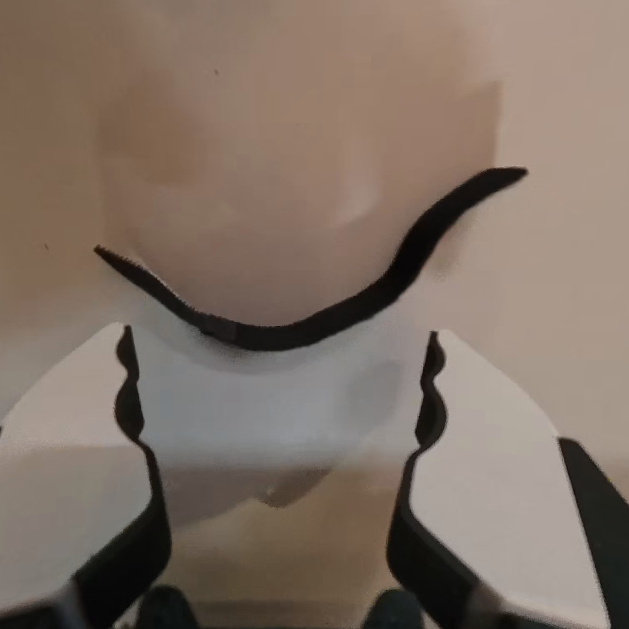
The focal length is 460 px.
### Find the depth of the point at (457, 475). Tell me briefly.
Its depth is about 8.0cm.

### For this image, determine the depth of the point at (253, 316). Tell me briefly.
The point at (253, 316) sits about 16.1cm away.

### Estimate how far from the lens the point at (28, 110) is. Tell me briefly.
That's 14.0cm.

